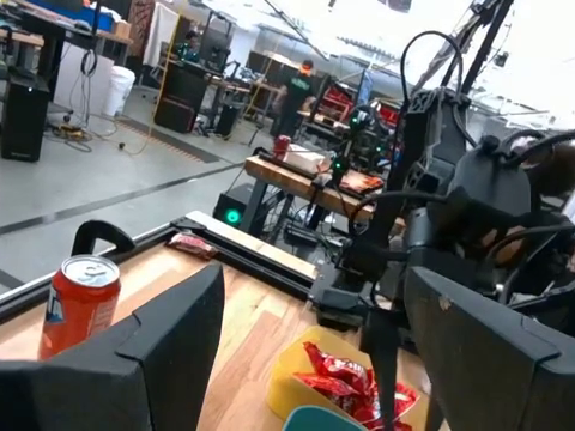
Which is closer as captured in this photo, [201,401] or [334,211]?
[201,401]

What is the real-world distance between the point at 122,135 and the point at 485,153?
489.6 centimetres

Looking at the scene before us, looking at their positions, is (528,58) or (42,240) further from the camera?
(528,58)

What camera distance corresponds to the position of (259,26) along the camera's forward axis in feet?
17.31

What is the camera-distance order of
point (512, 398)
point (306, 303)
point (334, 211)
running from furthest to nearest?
point (334, 211) → point (306, 303) → point (512, 398)

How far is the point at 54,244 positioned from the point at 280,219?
1.46 metres

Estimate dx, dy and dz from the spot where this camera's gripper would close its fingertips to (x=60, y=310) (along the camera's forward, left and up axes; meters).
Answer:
(0.266, 0.232, -0.073)

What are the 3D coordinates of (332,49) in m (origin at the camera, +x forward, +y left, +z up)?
(5.166, -0.598, 2.205)

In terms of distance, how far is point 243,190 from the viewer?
8.356 ft

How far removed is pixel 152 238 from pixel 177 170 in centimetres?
359.6

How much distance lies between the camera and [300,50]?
5298 mm

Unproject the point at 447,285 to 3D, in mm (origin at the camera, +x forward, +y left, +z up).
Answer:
(90, -37, -16)

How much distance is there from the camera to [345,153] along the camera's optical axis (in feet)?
6.23

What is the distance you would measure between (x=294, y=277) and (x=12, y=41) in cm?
372.4

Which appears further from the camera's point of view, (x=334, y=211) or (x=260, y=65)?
(x=260, y=65)

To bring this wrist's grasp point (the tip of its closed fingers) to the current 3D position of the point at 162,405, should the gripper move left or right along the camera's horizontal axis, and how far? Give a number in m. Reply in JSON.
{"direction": "left", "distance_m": 0.030}

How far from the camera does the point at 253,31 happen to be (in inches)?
208.98

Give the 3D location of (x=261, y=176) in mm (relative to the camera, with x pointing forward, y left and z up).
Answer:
(1843, 122, 184)

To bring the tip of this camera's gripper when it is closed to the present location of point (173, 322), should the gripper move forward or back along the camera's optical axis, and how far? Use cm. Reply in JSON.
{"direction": "back", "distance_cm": 3.9}

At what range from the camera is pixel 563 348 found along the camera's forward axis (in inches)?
2.47

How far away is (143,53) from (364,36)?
300.4cm

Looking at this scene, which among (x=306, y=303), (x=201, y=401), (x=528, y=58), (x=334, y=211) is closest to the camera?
(x=201, y=401)

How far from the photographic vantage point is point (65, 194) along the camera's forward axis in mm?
2764

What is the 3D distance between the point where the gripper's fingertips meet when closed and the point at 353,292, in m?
0.66

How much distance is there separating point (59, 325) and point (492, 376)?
41.5 centimetres

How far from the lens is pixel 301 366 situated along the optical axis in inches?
19.58

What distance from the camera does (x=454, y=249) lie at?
0.34 m
